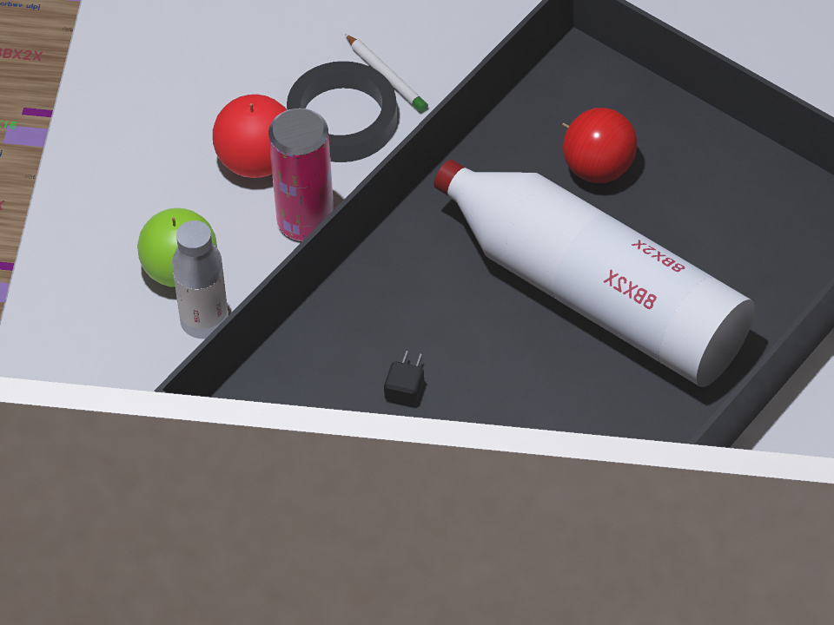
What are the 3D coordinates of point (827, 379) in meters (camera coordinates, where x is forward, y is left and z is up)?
(3.017, -0.361, -0.059)

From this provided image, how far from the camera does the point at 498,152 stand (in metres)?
3.17

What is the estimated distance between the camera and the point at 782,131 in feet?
10.34

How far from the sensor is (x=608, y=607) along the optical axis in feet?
7.99

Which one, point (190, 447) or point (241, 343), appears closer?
point (190, 447)

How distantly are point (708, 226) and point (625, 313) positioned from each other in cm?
17.7

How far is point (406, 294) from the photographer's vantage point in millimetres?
3078

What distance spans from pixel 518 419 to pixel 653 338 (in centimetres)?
13.9

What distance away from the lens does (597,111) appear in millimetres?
3113

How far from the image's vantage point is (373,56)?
3.23m

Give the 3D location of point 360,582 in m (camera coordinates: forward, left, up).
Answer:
(2.453, 0.041, -0.194)

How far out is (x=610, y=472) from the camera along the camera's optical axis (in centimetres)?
229.4

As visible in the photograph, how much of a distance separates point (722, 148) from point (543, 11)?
0.21 m

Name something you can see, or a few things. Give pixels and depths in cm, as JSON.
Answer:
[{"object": "can", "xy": [301, 171], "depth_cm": 303.2}, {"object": "bottle", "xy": [199, 280], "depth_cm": 298.8}]

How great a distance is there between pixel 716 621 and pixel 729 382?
0.61 meters

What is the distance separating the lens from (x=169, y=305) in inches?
121.32

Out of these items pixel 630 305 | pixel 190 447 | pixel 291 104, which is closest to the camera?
pixel 190 447

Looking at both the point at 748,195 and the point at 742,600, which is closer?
the point at 742,600
